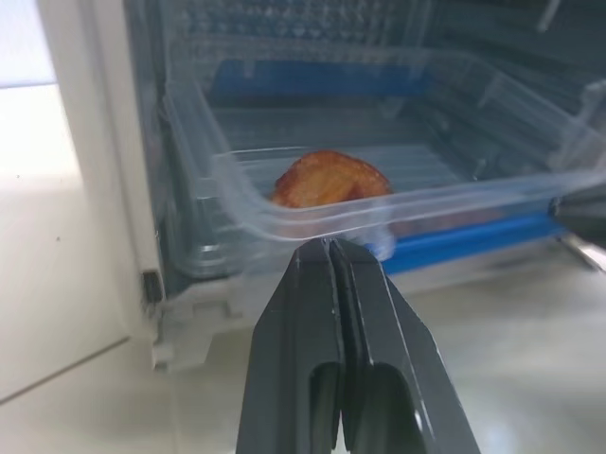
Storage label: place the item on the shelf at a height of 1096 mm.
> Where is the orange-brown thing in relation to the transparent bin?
Inside the transparent bin
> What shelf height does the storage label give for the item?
1096 mm
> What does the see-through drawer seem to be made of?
It seems to be made of clear plastic.
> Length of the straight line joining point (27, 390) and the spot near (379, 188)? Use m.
Approx. 0.202 metres
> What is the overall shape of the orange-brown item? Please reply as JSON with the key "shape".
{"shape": "rounded and lumpy"}
